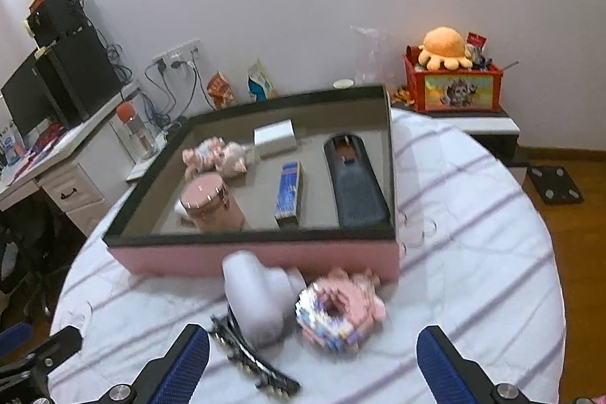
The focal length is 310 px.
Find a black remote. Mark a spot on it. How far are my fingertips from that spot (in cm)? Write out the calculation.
Where the fingertips would meet: pixel (314, 333), depth ≈ 12.9 cm
Black remote: pixel (360, 200), depth ≈ 27.0 cm
Ahead = object depth - fingertip depth = 27.0 - 12.9 = 14.1 cm
Right of the fingertips ≈ 4.2 cm
Down from the fingertips ≈ -7.9 cm
Straight-line distance = sqrt(ahead^2 + right^2 + down^2) = sqrt(14.1^2 + 4.2^2 + (-7.9)^2) = 16.7 cm
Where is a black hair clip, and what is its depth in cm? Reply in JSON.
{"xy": [226, 331], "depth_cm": 22.7}
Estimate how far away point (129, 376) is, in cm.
22.2
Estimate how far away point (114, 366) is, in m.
0.231
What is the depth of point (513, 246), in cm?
21.9
